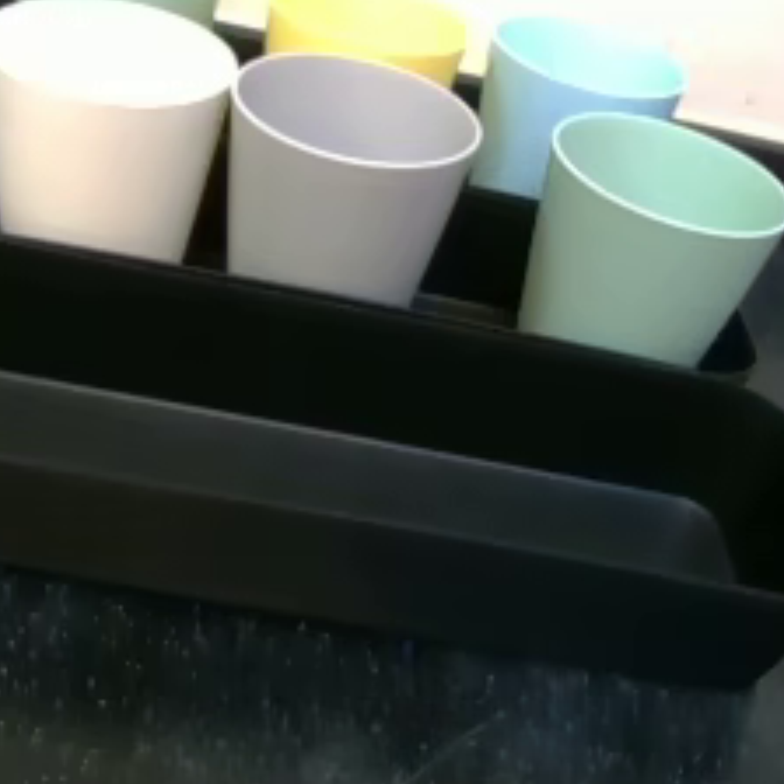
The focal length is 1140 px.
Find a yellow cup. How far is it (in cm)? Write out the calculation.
Pixel: (376, 15)
Opposite edges: (270, 8), (463, 42)
Span in pixels = √((463 - 270)² + (42 - 8)²) = 196 px
True span ≈ 7.0 cm
Depth = focal length × true span / span in pixels = 1140 × 7.0 / 196 = 40.7 cm
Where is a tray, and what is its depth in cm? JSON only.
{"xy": [89, 418], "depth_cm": 32.9}
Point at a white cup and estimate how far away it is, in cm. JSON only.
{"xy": [75, 176], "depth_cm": 32.3}
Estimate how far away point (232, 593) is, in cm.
28.1
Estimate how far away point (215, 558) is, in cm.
27.3
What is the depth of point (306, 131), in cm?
36.3
